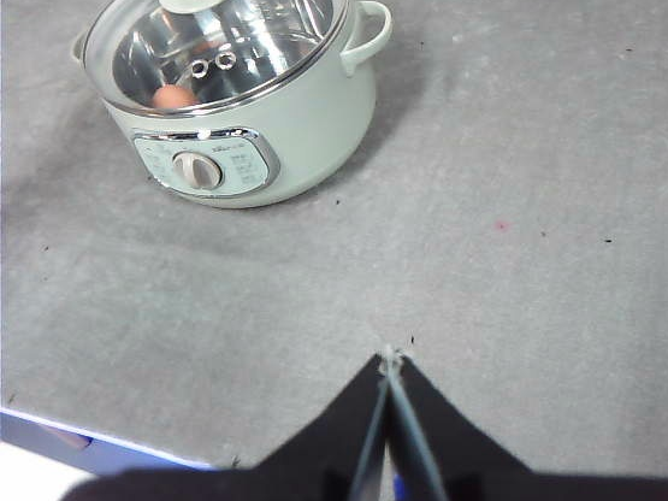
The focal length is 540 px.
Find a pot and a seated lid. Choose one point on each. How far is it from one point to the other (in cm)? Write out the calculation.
Pot: pixel (247, 131), depth ≈ 43.1 cm
Seated lid: pixel (223, 35), depth ≈ 53.9 cm
Difference in the image plane ≈ 13.2 cm
Depth difference = 53.9 − 43.1 = 10.8 cm
Total distance = √(difference in the image plane² + depth difference²) = √(13.2² + 10.8²) = 17.1 cm
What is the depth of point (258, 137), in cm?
43.6
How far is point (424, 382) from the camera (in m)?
0.113
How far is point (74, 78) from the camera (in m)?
0.687
